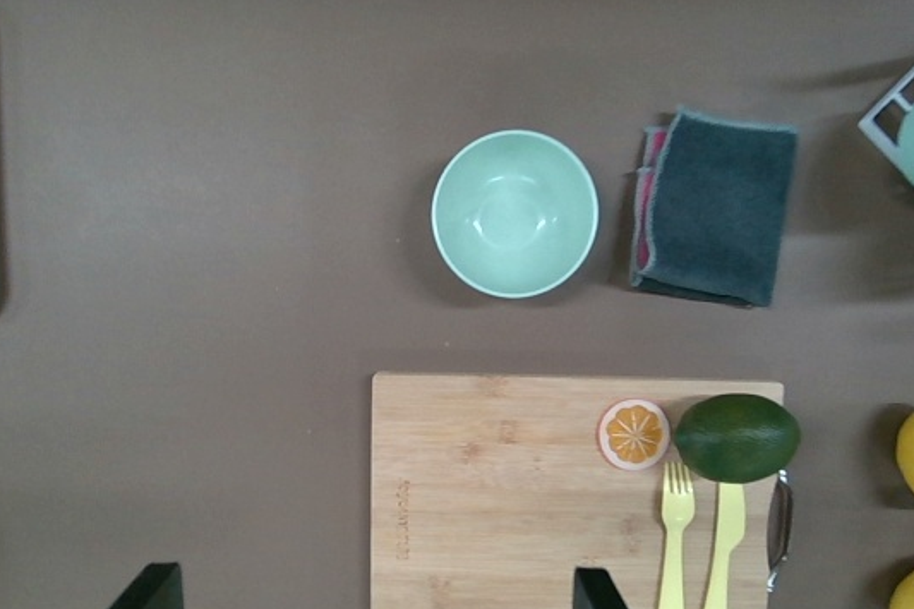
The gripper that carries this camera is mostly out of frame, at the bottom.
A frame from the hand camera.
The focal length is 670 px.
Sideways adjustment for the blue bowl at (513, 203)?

right 8.2 centimeters

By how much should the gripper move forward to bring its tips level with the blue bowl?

37.4 centimeters

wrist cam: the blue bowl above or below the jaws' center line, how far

up 12.7 centimeters

